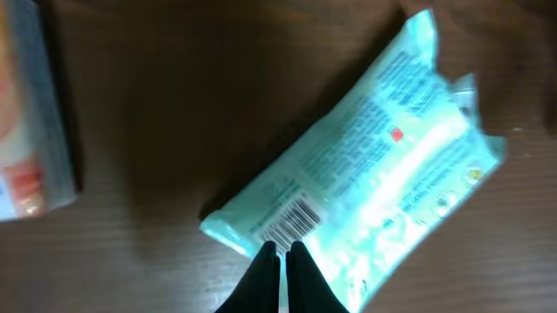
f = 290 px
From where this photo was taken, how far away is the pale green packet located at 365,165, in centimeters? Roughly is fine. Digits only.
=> 12
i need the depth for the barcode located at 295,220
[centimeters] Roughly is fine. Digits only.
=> 12
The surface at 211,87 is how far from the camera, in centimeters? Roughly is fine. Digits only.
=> 12
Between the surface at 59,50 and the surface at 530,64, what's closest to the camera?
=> surface at 59,50
